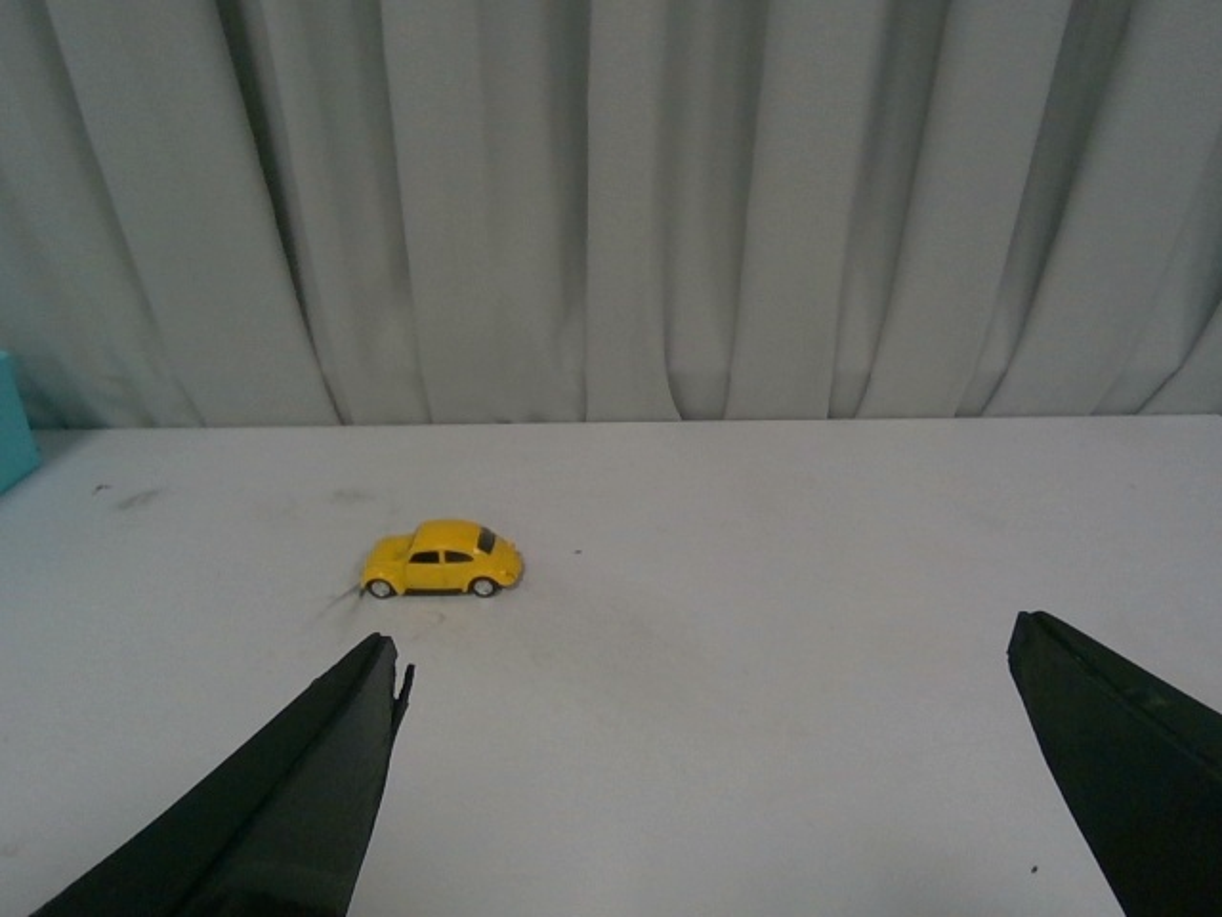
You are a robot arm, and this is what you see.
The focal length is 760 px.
| the toy located at (451, 554) grip opening | 4.8cm |
| more remote of the teal bin located at (20, 453) and the toy located at (451, 554) | the teal bin |
| the toy located at (451, 554) estimated length | 10.0cm |
